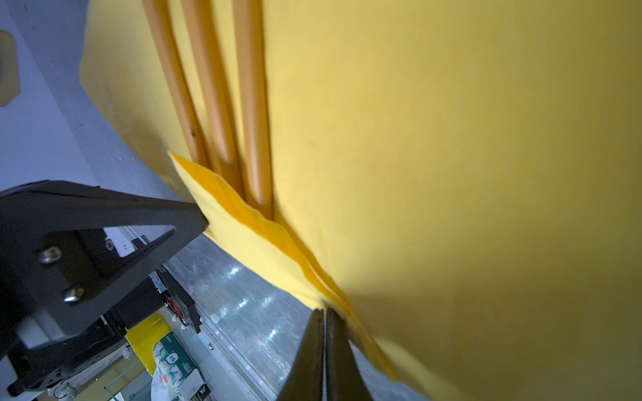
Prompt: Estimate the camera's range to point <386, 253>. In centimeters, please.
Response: Depth: 6.4 cm.

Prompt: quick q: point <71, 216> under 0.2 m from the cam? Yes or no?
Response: Yes.

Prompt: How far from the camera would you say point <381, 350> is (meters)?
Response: The depth is 0.084 m.

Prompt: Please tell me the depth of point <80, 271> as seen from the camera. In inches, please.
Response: I'd estimate 4.5 in.

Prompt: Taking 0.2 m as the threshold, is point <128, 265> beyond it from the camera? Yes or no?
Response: No.

